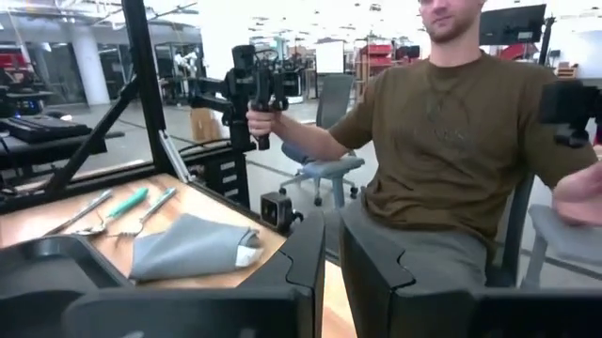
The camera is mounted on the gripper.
**Tell me whether the jaws would still fall short of the grey napkin at pixel x=203, y=247 once pushed 380 mm along their axis. Return JSON.**
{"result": false}

**What is the lateral distance, with direction, from the gripper tips to the grey napkin at pixel x=203, y=247? In millimeters, please. Return JSON. Count right as positive.**
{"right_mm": -146}

**From the wrist camera's point of view, how high or low is the grey napkin at pixel x=203, y=247 relative to the gripper's aim? In millimeters, please. Return JSON. Count up as positive.**
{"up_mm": -182}

